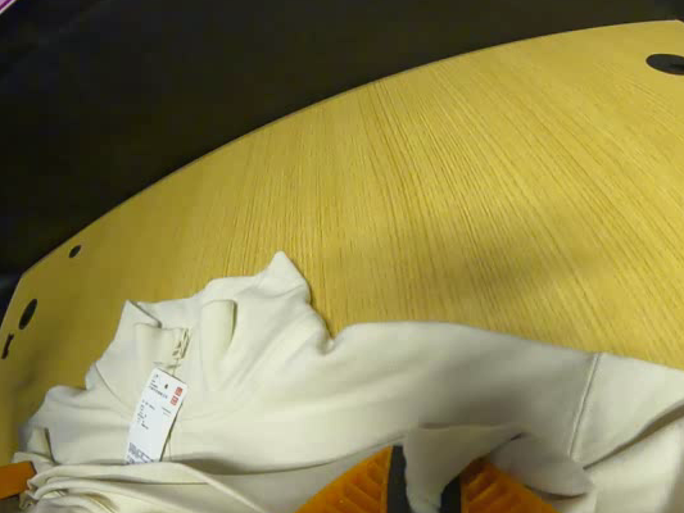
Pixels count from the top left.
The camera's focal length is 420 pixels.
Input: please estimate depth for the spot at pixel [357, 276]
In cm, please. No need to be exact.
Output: 25 cm
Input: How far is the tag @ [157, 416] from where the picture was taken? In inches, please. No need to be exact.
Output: 9 in
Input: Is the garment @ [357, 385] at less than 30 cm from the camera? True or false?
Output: true
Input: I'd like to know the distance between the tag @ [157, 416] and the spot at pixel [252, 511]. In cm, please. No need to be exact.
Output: 11 cm
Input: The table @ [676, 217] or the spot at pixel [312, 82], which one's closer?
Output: the table @ [676, 217]
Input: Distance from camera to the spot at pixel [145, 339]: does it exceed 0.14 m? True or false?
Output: true
